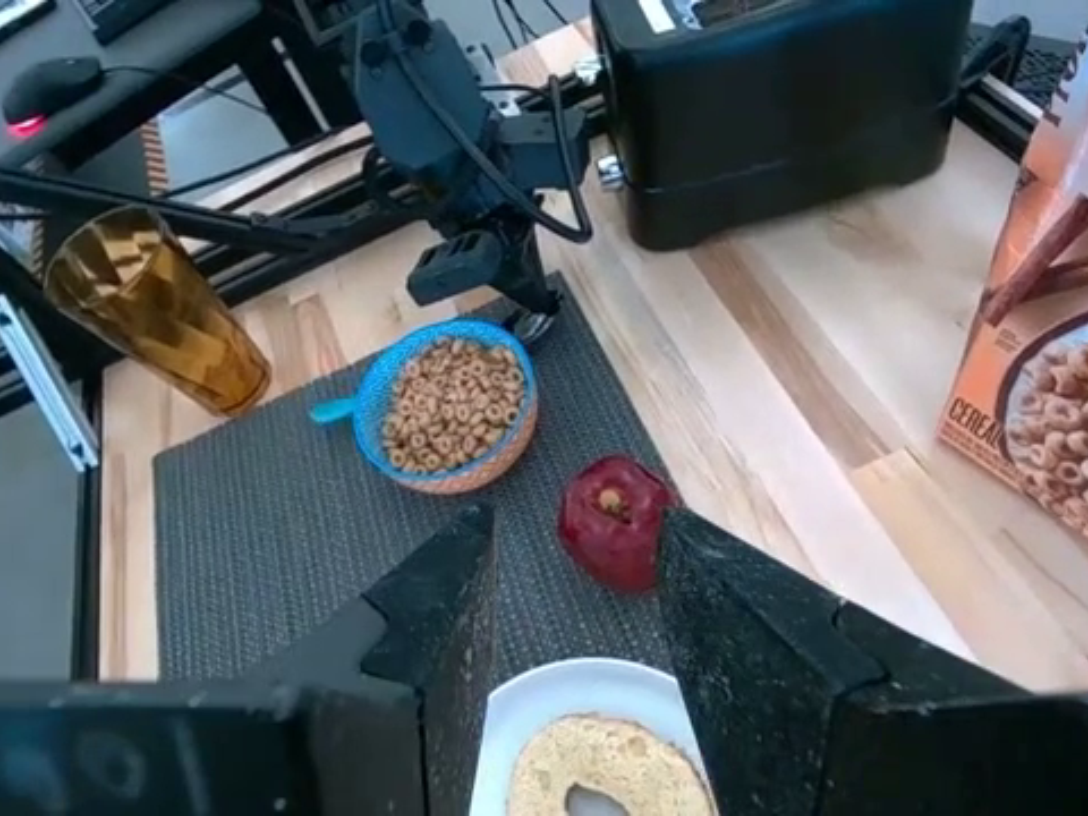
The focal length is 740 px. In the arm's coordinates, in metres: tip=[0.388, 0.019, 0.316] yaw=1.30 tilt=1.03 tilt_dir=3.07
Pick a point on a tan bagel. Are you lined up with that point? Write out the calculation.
Tan bagel: at (608, 769)
Spot straight below the gripper: below the picture
Offset right in the picture ≈ -0.057 m
Offset up in the picture ≈ 0.025 m
Picture right, in the arm's axes = (cos(yaw), sin(yaw)) = (cos(1.30), sin(1.30)) = (0.267, 0.964)
Picture up, in the arm's axes = (-sin(yaw), cos(yaw)) = (-0.964, 0.267)
Move = offset right × picture right + offset up × picture up = -0.057 × (0.267, 0.964) + 0.025 × (-0.964, 0.267) = (-0.039, -0.048) m
Goal = tip + move = (0.388, 0.019) + (-0.039, -0.048) = (0.349, -0.029) m
Distance to move = √((-0.039)² + (-0.048)²) = 0.062 m
Lined up (within 0.02 m)? 0.062 ≥ 0.02, so no
